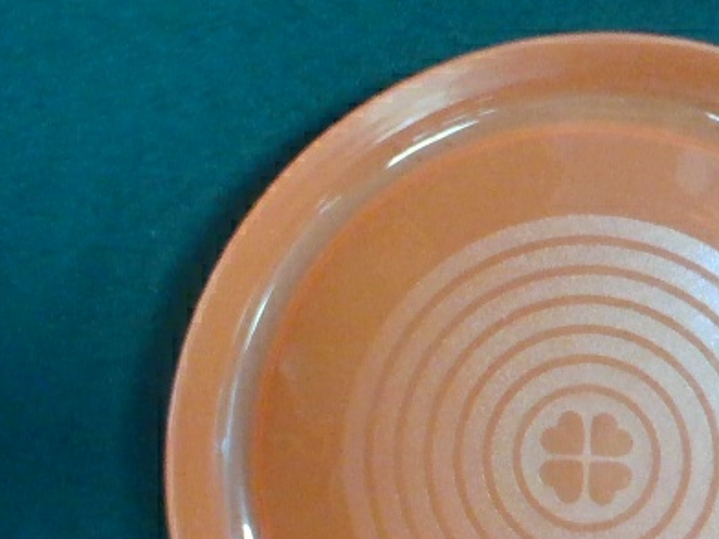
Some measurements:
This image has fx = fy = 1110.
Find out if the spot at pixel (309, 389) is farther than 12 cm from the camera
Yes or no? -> Yes.
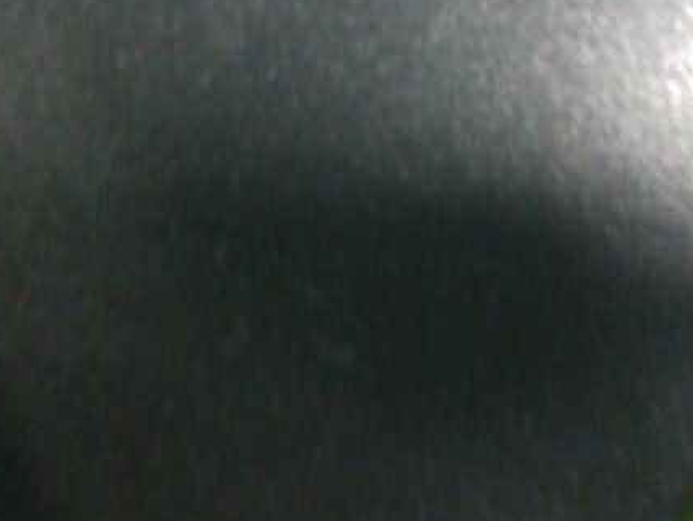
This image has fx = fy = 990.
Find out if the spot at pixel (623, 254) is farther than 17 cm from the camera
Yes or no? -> No.
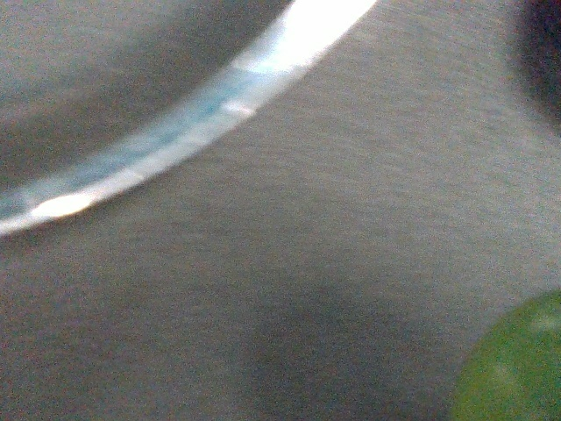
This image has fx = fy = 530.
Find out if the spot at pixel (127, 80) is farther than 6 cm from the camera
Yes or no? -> Yes.
